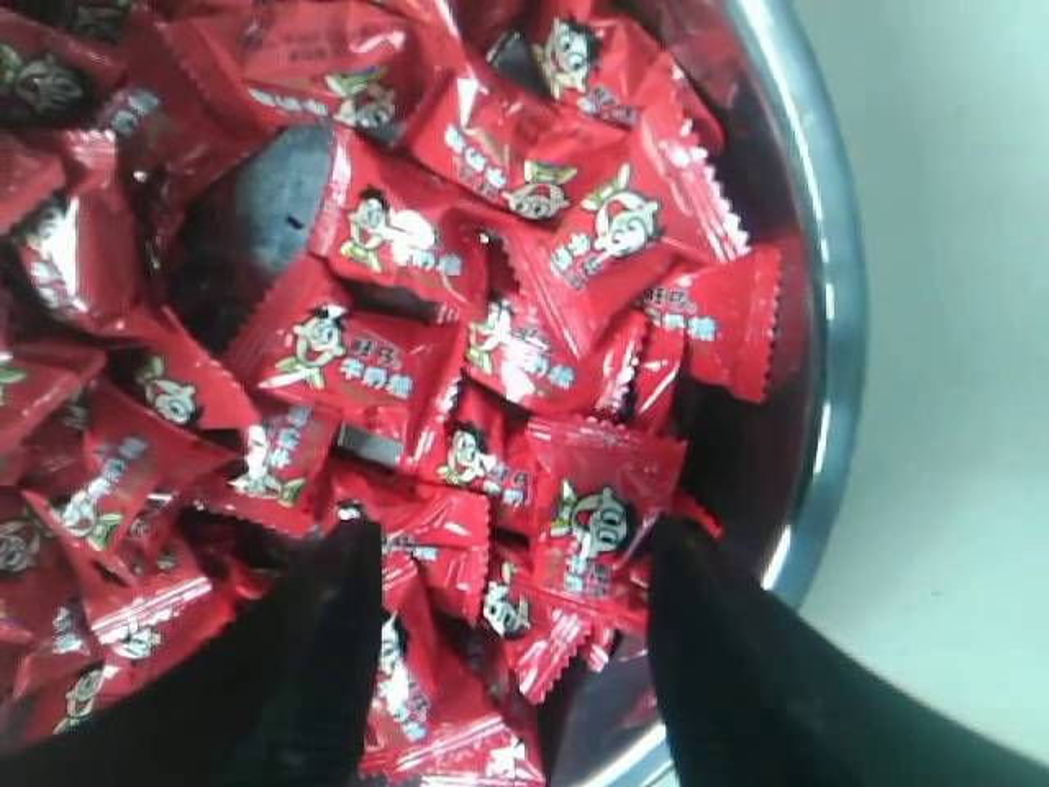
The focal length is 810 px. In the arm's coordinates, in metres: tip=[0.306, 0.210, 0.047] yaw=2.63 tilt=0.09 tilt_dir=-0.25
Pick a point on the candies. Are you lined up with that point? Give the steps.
Candies: pixel (428, 245)
Going straight down, the gripper lands at: (533, 450)
Error right in the picture ≈ -0.021 m
Error up in the picture ≈ 0.037 m
Picture right, in the arm's axes = (cos(yaw), sin(yaw)) = (cos(2.63), sin(2.63)) = (-0.872, 0.490)
Picture up, in the arm's axes = (-sin(yaw), cos(yaw)) = (-0.490, -0.872)
Move = error right × picture right + error up × picture up = -0.021 × (-0.872, 0.490) + 0.037 × (-0.490, -0.872) = (0.000, -0.043) m
Goal = tip + move = (0.306, 0.210) + (0.000, -0.043) = (0.306, 0.167) m
Distance to move = √(0.000² + (-0.043)²) = 0.043 m
Lined up (within 0.02 m)? 0.043 ≥ 0.02, so no
